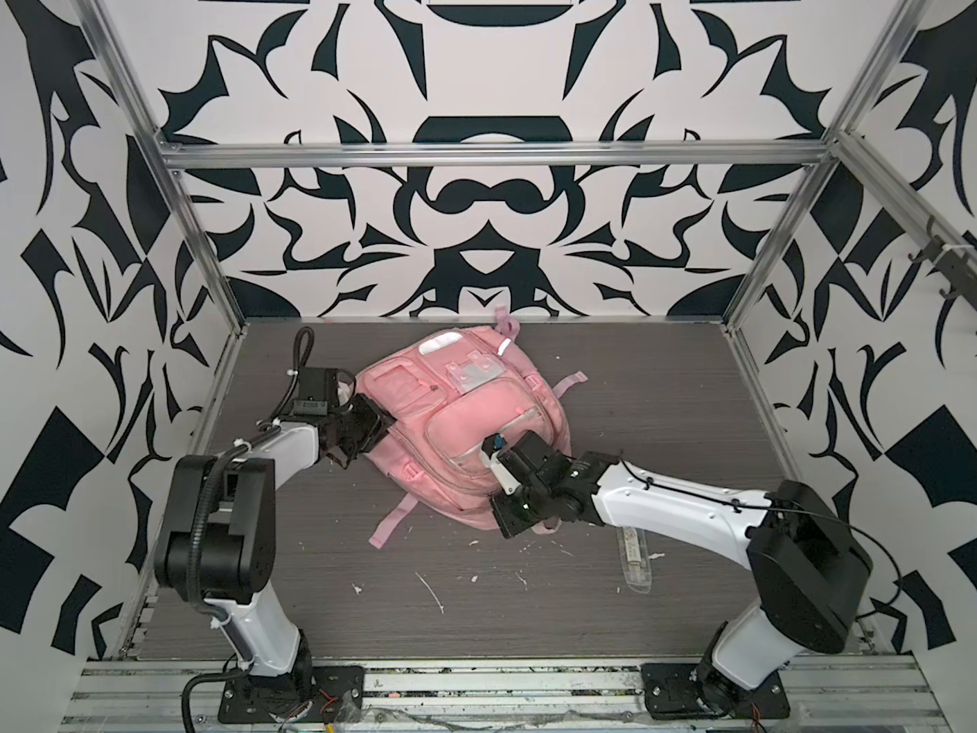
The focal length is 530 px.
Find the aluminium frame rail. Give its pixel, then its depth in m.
(119, 696), 0.766 m
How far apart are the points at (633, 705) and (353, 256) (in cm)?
96.8
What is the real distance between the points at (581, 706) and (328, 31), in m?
1.075
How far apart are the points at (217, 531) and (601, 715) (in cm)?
59.8
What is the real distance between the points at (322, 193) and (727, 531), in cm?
91.0
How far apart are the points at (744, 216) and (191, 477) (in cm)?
110.1
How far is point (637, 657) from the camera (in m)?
0.796
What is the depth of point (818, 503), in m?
0.482
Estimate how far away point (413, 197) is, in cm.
105.1
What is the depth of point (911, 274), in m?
0.794
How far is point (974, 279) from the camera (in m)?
0.662
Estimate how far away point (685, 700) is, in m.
0.747
